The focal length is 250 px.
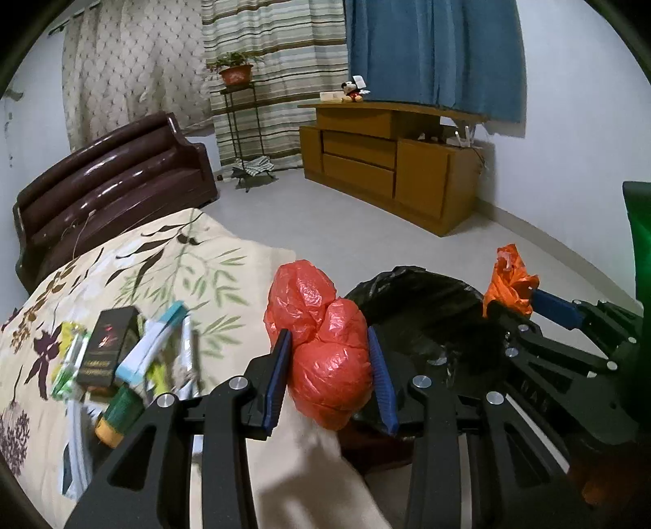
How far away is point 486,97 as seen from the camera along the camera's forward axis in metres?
0.99

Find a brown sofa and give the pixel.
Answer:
(110,187)

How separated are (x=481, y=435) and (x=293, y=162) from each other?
2531mm

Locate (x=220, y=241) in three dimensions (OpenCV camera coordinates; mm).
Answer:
(-132, -38, 282)

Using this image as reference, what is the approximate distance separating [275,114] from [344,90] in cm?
84.4

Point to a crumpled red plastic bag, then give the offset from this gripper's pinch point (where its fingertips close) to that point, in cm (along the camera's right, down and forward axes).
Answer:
(322,337), offset (-0.3, -0.6, -2.1)

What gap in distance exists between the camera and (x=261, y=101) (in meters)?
1.84

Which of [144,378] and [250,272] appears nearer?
[144,378]

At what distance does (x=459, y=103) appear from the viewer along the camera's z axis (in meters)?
1.13

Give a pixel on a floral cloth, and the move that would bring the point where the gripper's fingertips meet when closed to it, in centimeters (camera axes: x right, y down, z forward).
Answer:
(171, 261), offset (-19.6, -5.0, 13.5)

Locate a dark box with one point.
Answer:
[108,346]

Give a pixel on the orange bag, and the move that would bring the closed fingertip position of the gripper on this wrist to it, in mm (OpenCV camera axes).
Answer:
(508, 280), offset (129, -30, 16)

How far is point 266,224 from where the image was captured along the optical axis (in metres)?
1.55

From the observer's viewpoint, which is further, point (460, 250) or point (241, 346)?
point (460, 250)

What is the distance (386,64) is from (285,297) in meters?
2.06

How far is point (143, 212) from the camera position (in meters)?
1.42

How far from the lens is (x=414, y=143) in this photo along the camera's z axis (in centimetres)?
110.3

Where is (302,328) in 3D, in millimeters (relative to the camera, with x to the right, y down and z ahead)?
(-13, 26, 114)

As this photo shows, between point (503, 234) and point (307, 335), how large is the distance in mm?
1648

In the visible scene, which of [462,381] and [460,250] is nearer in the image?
[462,381]

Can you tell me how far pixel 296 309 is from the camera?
0.12 metres

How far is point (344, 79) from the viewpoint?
69.63 inches
